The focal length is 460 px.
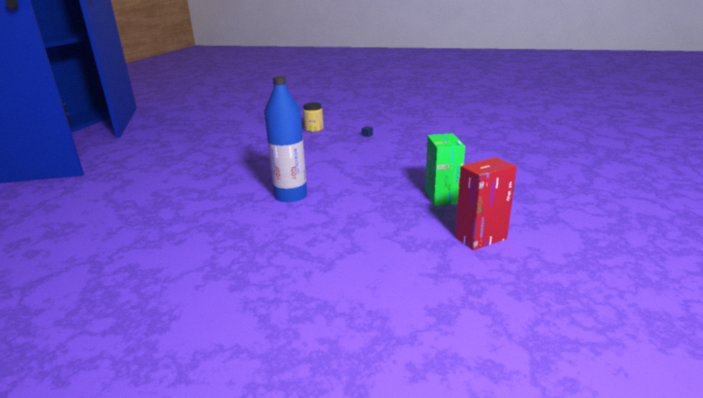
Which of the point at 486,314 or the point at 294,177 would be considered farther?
the point at 294,177

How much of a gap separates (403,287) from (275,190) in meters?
0.485

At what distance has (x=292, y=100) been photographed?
1.117 m

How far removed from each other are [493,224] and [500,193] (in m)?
0.069

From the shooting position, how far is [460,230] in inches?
39.11

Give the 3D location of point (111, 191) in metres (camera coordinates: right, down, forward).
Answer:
(-0.671, -0.020, 1.299)

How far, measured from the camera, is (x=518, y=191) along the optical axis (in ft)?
3.997

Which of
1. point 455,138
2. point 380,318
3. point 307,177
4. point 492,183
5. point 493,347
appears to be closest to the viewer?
point 493,347

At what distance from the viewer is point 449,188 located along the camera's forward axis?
3.739 ft

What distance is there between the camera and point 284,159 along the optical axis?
3.773 ft

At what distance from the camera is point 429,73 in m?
2.612

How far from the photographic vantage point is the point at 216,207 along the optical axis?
1.189 m

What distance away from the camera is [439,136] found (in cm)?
116.0

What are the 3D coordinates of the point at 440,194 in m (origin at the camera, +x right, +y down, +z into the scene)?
(0.220, -0.011, 1.144)

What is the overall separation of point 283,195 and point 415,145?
55.9 cm

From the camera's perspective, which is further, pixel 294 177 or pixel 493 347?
pixel 294 177

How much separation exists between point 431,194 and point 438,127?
24.36 inches

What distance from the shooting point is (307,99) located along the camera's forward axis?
217.5 cm

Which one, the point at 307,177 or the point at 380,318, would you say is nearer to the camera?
the point at 380,318

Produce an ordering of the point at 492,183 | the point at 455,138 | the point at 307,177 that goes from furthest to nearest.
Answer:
the point at 307,177
the point at 455,138
the point at 492,183

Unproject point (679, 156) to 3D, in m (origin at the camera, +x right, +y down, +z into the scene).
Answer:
(0.986, -0.128, 1.396)

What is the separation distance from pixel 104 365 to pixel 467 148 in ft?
3.890

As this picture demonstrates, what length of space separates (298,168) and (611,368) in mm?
784
